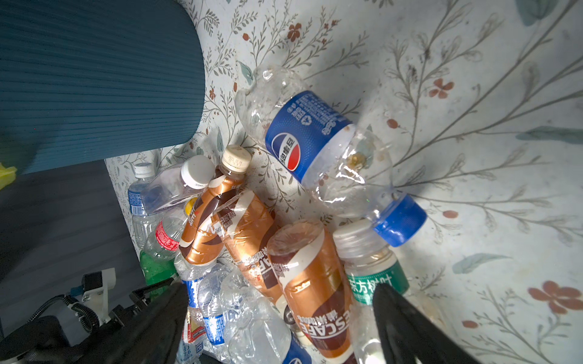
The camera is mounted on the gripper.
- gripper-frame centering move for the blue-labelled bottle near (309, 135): right 2 cm and up 5 cm
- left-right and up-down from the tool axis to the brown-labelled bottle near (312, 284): right 3 cm and down 5 cm
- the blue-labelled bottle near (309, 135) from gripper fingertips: 9 cm
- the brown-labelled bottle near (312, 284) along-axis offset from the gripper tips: 5 cm
